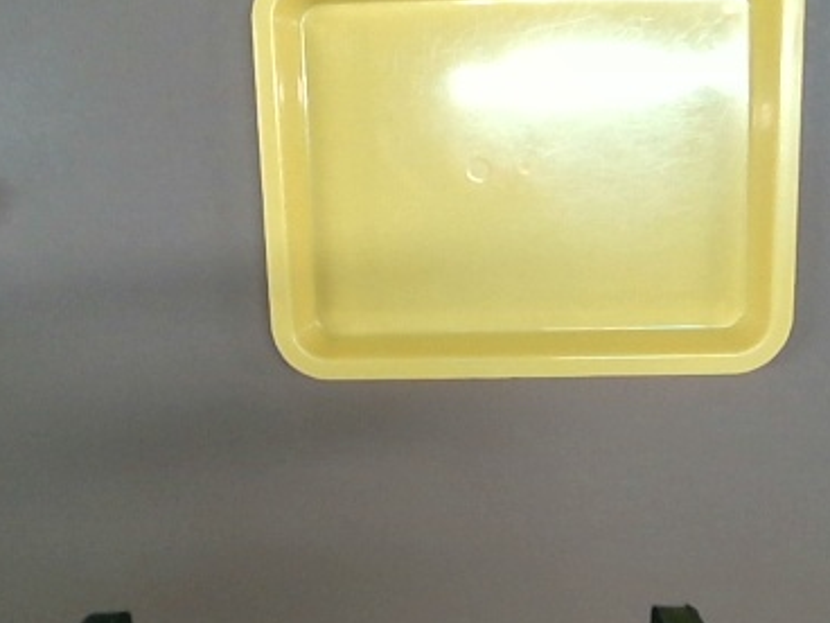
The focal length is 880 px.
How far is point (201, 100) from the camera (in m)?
0.570
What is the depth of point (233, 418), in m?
0.607
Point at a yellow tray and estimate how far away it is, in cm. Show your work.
Position in the image: (528, 150)
Edges: (262, 171), (797, 153)
Size in pixels = √((797 - 262)² + (171 - 153)²) = 535 px
Real size ≈ 33.1 cm
Distance from the camera = focal length · real size / size in pixels = 880 · 33.1 / 535 = 54.4 cm
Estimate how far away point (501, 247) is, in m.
0.575
